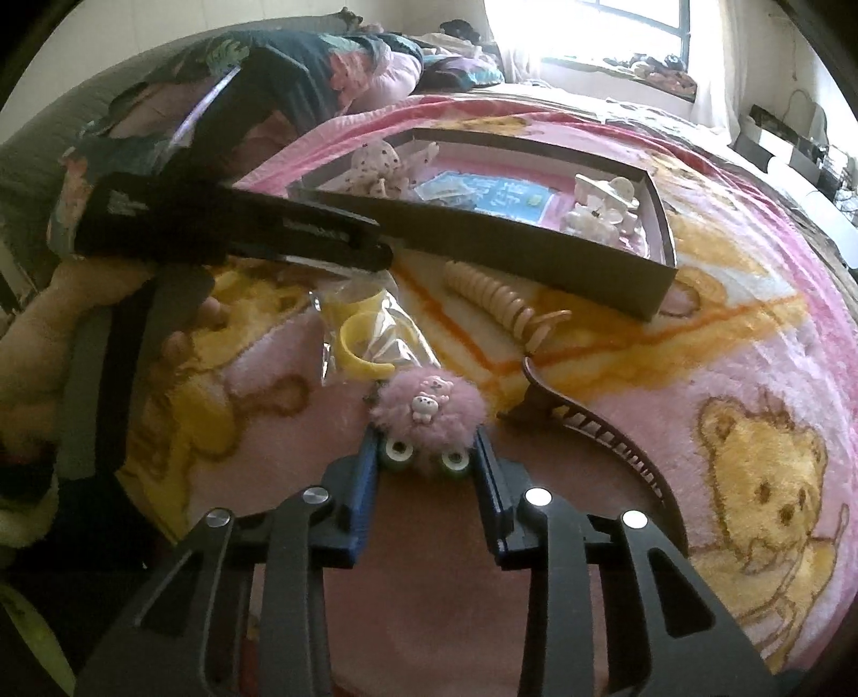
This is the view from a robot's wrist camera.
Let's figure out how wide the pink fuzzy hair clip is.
3.6 cm.
